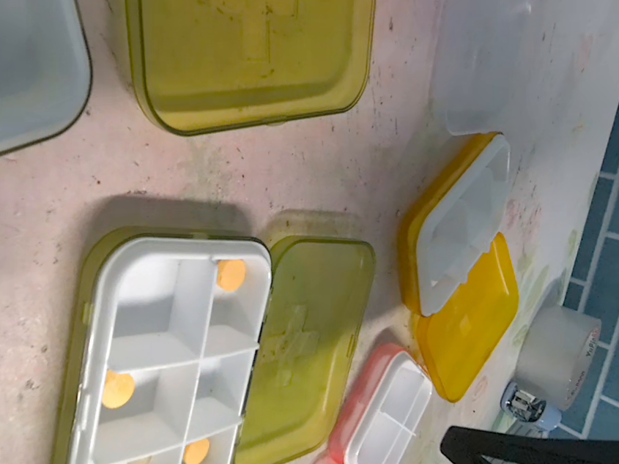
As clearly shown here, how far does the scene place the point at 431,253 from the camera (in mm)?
270

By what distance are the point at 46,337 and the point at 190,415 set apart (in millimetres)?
55

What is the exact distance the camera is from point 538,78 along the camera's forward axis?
35.2 cm

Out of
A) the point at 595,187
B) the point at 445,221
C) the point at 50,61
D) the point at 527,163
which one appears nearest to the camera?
the point at 50,61

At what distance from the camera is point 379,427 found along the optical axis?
277 mm

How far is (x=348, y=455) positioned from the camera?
269mm

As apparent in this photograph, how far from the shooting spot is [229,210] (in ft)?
0.558

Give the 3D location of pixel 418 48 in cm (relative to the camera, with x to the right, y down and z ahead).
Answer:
(4.8, -7.8, 23.2)

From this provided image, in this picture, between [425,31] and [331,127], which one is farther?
[425,31]

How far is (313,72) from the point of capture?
174mm

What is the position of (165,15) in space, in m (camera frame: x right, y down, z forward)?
(-0.039, -0.054, 0.127)

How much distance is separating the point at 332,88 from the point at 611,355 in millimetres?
619

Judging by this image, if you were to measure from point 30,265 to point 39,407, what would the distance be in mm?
42

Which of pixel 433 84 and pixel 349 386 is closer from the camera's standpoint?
pixel 433 84

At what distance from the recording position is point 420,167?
265 mm

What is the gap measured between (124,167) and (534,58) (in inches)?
11.53

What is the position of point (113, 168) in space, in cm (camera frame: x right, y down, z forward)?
(-5.6, -1.6, 13.1)

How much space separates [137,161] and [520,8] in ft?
0.833

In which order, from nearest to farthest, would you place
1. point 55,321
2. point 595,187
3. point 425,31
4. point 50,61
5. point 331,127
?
point 50,61 < point 55,321 < point 331,127 < point 425,31 < point 595,187

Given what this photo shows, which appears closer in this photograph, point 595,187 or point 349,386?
point 349,386

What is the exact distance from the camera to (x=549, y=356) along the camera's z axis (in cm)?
51.9

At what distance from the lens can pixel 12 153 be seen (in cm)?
10.9

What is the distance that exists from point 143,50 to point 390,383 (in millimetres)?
212
